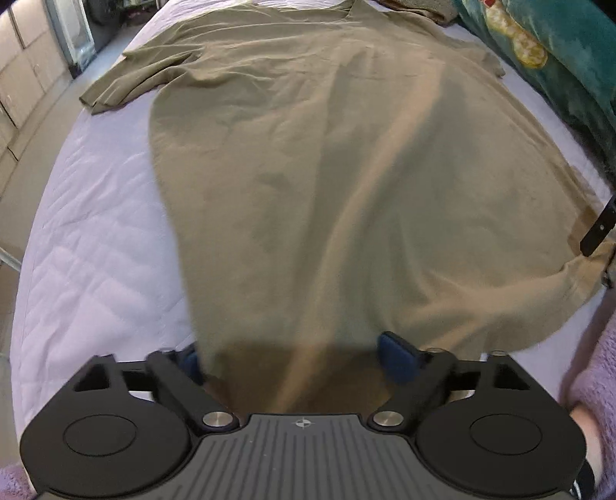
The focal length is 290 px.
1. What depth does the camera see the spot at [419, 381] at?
In this image, the depth of the spot at [419, 381] is roughly 0.074 m.
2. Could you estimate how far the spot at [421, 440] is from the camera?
As far as I can tell, the spot at [421, 440] is 0.048 m from the camera.
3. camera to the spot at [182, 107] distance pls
Looking through the camera, the spot at [182, 107] is about 0.202 m away.
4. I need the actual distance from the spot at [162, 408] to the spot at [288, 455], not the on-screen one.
The distance from the spot at [162, 408] to the spot at [288, 455] is 0.034 m.
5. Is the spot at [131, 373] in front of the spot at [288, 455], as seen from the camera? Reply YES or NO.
NO.
